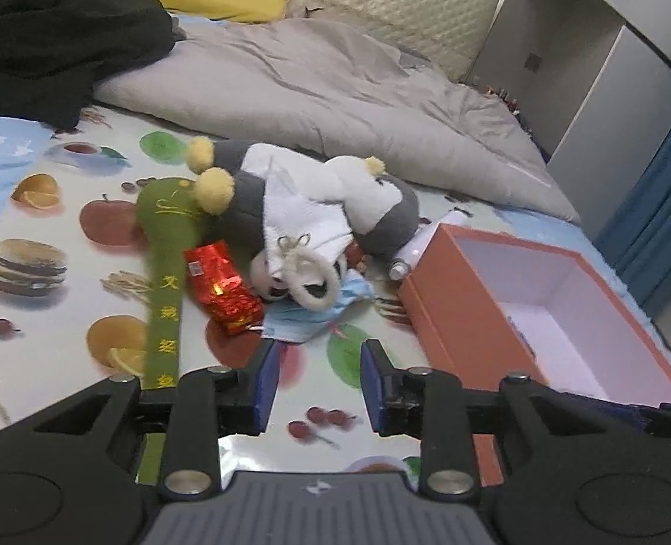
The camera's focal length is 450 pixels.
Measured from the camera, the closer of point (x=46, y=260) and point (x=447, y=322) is point (x=46, y=260).
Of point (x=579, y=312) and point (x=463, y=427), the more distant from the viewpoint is point (x=579, y=312).
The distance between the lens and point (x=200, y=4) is 1419 millimeters.
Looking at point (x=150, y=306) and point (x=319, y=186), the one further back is point (x=319, y=186).
